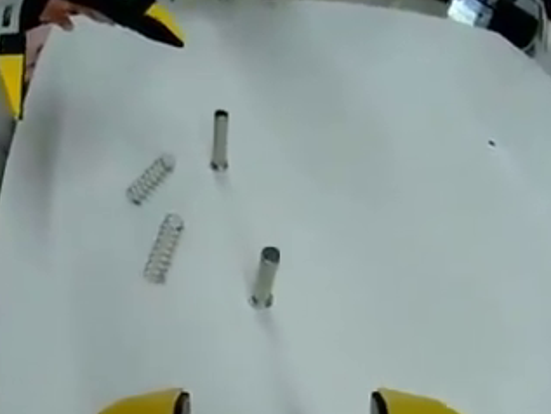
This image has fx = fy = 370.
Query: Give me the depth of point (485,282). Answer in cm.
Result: Around 29.0cm.
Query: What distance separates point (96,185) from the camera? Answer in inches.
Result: Looks like 11.7in.
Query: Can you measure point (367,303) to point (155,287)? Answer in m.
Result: Straight line: 0.154m.
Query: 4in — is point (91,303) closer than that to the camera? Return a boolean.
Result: false
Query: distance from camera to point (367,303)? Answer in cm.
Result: 26.1cm, roughly.
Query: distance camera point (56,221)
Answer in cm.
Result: 26.5cm from the camera.
